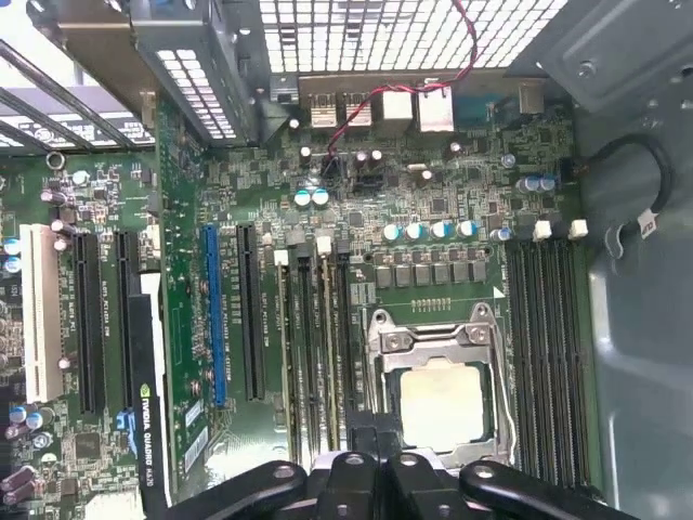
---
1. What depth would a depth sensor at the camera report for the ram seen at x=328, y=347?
Roughly 22.5 centimetres.
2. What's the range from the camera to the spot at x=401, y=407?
Roughly 22.2 centimetres.
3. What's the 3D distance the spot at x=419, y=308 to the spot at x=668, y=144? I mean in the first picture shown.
Roughly 13.3 centimetres.
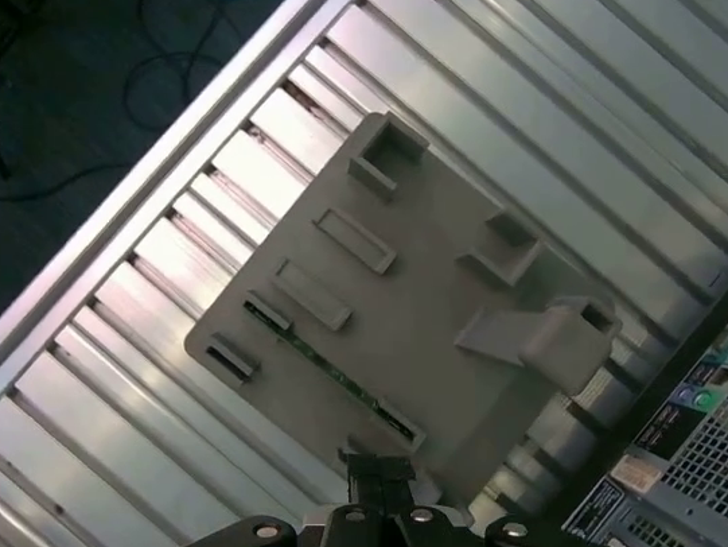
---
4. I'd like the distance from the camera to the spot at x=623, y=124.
Roughly 37.9 centimetres.
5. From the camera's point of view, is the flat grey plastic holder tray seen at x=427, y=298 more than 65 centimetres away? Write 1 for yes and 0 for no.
0
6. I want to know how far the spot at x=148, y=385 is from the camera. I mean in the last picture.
Roughly 35.3 centimetres.
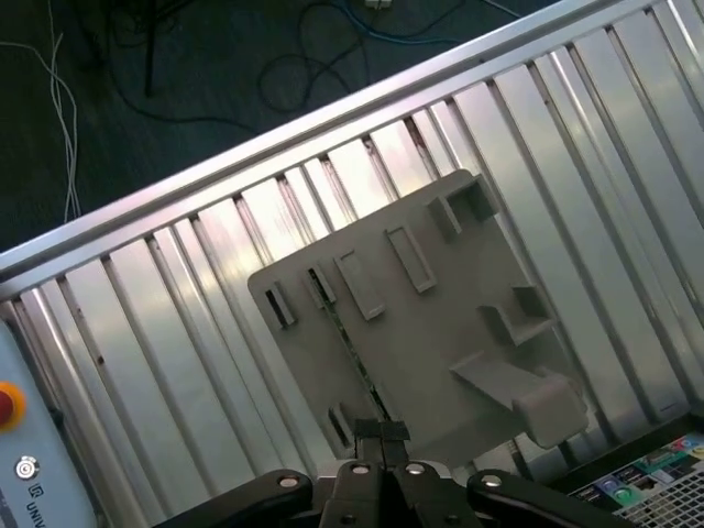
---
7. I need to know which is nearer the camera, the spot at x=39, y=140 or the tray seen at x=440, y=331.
The tray seen at x=440, y=331.
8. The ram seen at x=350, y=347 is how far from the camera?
Roughly 35.0 centimetres.
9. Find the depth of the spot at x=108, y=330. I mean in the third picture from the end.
Roughly 21.9 centimetres.
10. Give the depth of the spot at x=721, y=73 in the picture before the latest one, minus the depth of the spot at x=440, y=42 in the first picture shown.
21.0 centimetres.
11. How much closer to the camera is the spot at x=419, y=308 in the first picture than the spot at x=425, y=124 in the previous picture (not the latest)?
14.0 centimetres.
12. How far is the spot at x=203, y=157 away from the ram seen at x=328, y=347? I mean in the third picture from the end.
Roughly 11.6 centimetres.
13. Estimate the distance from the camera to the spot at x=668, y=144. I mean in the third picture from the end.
Roughly 18.2 centimetres.
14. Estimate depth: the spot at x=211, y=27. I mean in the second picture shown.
Roughly 118.1 centimetres.
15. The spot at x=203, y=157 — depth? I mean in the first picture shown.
Roughly 21.6 centimetres.
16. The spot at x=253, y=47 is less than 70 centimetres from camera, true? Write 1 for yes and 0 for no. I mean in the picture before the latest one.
1
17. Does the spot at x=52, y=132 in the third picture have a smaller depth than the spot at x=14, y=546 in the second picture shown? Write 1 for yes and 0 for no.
0
